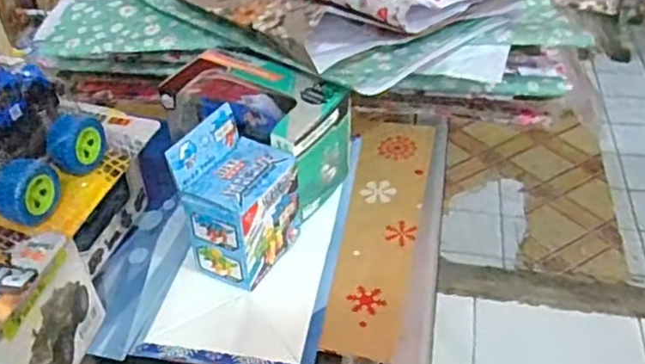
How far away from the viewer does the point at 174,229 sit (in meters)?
0.49

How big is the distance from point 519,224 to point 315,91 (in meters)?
1.69

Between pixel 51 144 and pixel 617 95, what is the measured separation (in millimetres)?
2622

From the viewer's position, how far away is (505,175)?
220.9 cm

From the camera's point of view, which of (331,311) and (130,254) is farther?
(130,254)

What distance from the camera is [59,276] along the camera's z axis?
366mm

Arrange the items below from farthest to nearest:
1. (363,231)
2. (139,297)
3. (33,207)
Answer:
(363,231), (139,297), (33,207)

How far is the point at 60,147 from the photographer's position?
0.38m

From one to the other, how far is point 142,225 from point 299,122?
0.16 m

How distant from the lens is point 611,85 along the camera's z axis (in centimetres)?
265.8

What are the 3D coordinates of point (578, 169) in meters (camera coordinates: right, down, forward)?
(0.851, -0.038, 2.247)

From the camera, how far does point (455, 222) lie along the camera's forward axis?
6.720ft

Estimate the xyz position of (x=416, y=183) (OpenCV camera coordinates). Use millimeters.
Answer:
(77, 2, 535)

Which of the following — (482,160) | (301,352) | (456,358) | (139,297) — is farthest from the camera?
(482,160)

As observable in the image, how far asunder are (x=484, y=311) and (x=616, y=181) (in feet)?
2.39

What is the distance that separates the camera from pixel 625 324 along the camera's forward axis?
1713mm

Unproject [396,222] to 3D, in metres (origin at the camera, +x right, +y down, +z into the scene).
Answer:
(0.056, 0.032, 0.500)

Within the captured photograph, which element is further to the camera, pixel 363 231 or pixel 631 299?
pixel 631 299

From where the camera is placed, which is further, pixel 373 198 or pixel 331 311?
pixel 373 198

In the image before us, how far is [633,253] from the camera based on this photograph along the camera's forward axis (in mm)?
1974

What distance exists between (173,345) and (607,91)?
2578 mm

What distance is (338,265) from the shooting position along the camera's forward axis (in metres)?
0.47

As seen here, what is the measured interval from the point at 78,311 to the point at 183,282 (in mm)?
84
